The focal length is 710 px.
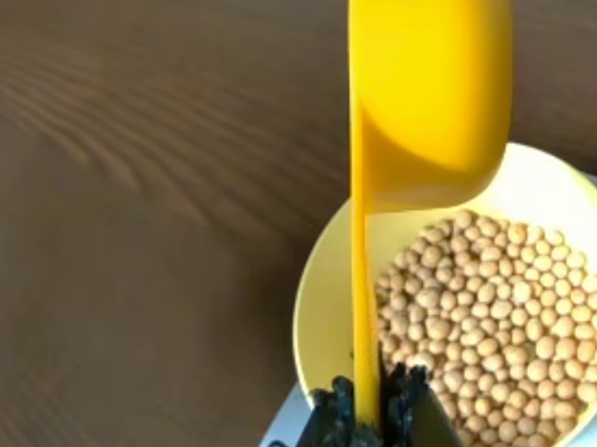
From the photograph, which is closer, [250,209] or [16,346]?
[250,209]

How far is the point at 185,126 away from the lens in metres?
0.473

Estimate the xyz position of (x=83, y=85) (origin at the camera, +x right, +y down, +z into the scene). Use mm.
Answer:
(-165, -107, 557)

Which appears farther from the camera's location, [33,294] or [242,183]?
[33,294]

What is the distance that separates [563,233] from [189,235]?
237mm

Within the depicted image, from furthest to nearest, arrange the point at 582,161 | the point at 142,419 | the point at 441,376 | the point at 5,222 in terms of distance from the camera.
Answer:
the point at 5,222
the point at 142,419
the point at 582,161
the point at 441,376

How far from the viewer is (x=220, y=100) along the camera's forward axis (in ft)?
1.530

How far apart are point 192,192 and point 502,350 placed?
246 mm

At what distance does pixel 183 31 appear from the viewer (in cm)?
52.4

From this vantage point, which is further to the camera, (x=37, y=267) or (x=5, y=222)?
(x=5, y=222)

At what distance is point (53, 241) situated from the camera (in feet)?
1.604

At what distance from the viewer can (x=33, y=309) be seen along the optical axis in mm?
468

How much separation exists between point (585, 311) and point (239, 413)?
0.183m

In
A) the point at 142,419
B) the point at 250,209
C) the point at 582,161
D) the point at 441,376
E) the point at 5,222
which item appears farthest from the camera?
the point at 5,222

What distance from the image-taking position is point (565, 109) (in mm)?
333

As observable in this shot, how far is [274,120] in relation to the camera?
43.3 cm

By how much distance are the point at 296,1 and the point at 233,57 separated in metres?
0.057

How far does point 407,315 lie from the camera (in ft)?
0.882

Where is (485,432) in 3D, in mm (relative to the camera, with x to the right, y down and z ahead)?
(65, 72, 242)

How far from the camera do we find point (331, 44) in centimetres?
43.8

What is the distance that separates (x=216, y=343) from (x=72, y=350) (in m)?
0.105

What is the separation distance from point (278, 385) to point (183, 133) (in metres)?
0.195

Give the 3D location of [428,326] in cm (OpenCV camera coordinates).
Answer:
(5.0, 3.9, 26.4)
